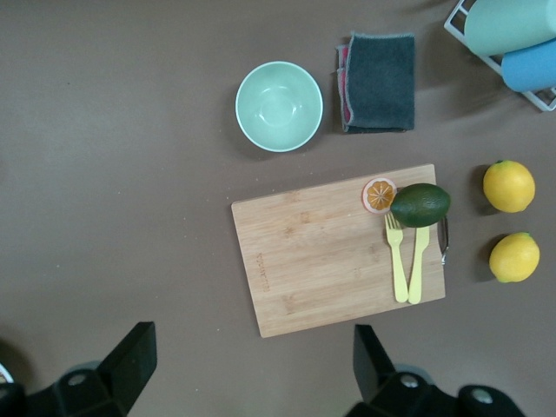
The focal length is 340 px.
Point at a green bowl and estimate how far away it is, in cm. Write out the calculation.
Pixel: (279, 99)
Edge pixels: (247, 75), (310, 138)
Size in the image = sqrt((310 - 247)^2 + (138 - 75)^2) = 89 px
True size: about 12.0 cm
Depth = focal length * true size / size in the image = 340 * 12.0 / 89 = 45.8 cm
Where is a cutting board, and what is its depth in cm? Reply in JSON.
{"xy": [315, 251], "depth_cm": 54.9}
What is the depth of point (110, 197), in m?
0.521
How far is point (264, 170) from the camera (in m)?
0.531
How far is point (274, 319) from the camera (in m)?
0.570
